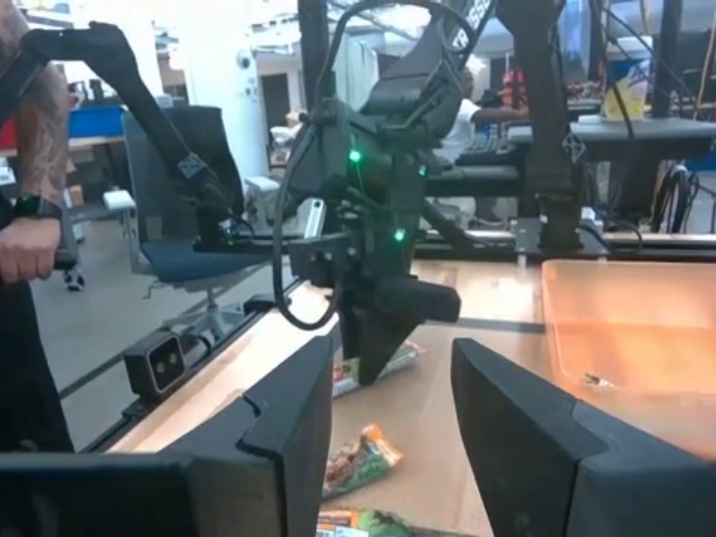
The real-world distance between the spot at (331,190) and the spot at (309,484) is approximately 313 millimetres.
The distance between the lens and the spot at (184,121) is 2068 millimetres.
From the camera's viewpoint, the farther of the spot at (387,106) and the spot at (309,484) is the spot at (387,106).
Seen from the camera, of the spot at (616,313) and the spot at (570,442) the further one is the spot at (616,313).
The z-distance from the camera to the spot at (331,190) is 375 millimetres.
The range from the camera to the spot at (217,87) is 4187 millimetres.
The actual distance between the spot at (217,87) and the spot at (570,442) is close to 4600 millimetres.
